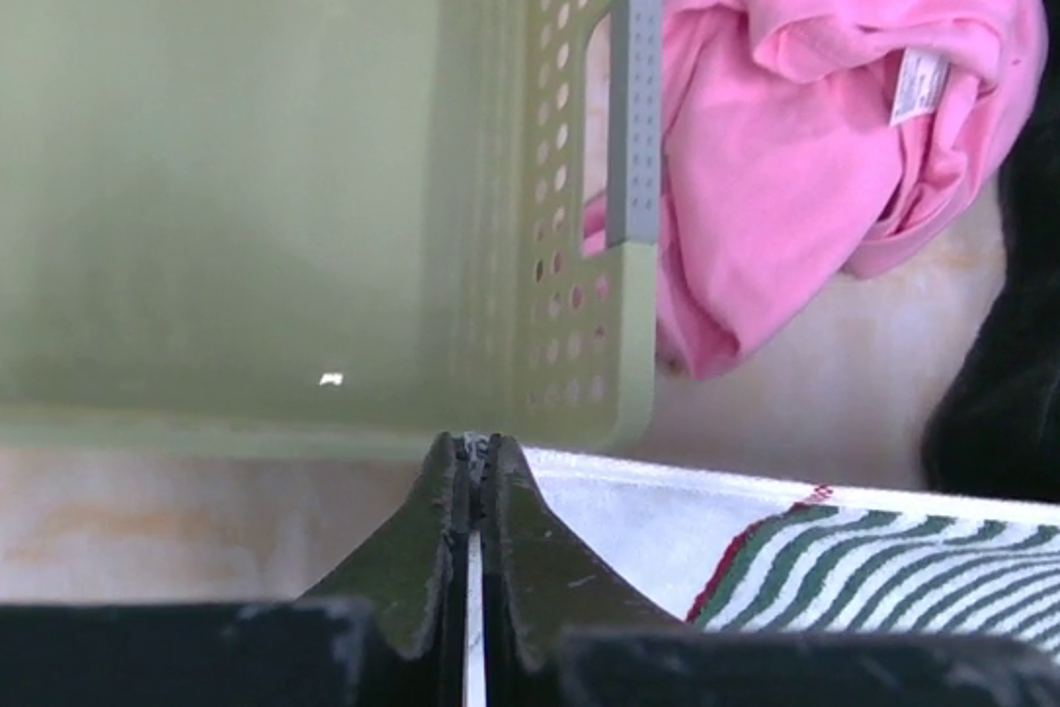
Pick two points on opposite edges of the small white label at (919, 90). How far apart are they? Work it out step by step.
Actual size ≈ 2.3 cm
Endpoints: (914, 116), (927, 51)
Size in pixels = √((927 − 914)² + (116 − 51)²) = 66 px
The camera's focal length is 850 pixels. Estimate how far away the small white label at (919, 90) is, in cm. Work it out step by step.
Depth = focal length × actual size ÷ size in pixels = 850 × 2.3 ÷ 66 = 29.6 cm
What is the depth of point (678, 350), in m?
0.321
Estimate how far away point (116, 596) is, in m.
0.269
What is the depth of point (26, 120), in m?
0.276
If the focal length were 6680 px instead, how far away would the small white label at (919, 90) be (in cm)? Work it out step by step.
Depth = focal length × actual size ÷ size in pixels = 6680 × 2.3 ÷ 66 = 232.8 cm
